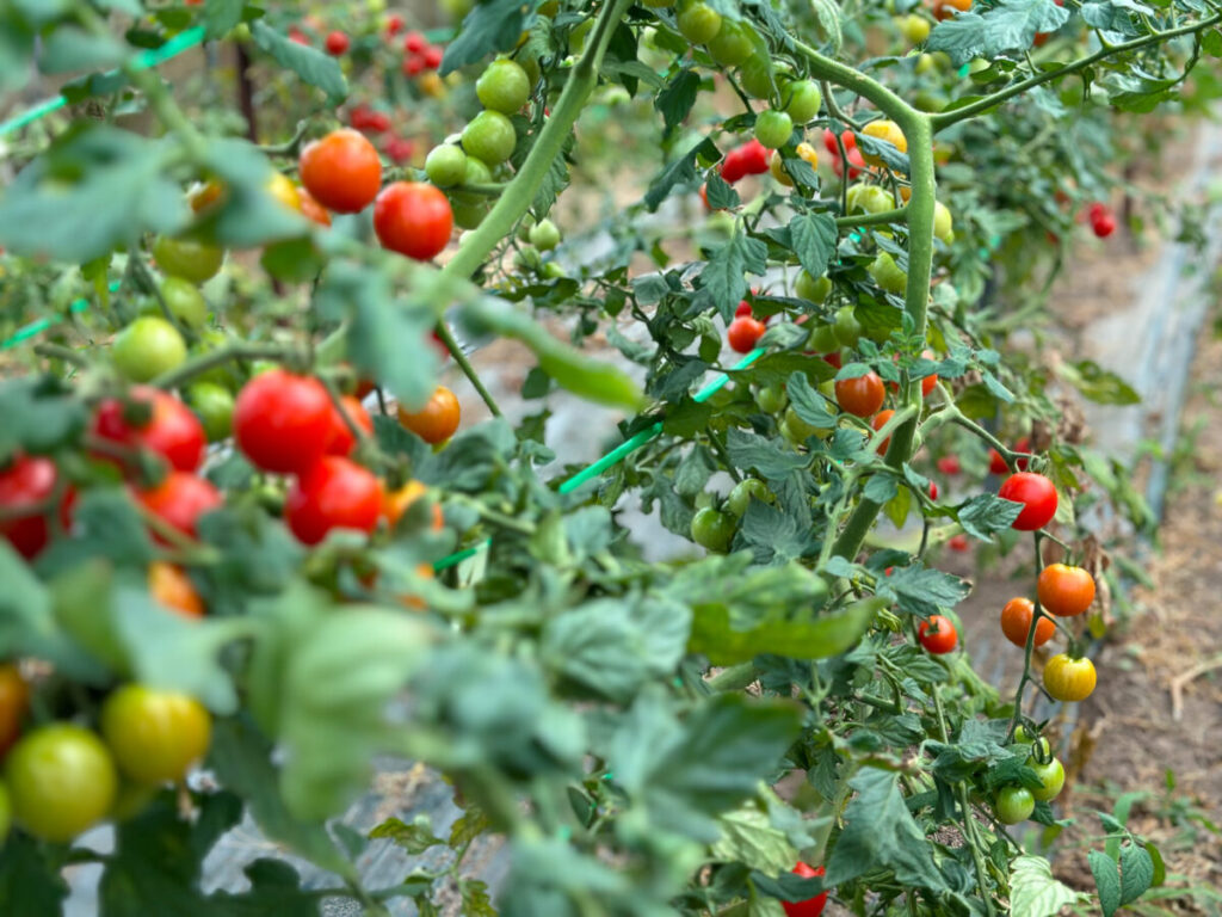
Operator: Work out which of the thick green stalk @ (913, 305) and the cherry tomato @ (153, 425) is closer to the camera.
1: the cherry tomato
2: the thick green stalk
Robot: 1
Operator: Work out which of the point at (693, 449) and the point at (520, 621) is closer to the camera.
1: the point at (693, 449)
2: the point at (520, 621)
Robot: 2
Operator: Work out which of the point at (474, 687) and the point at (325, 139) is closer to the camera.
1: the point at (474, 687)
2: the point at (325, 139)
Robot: 1
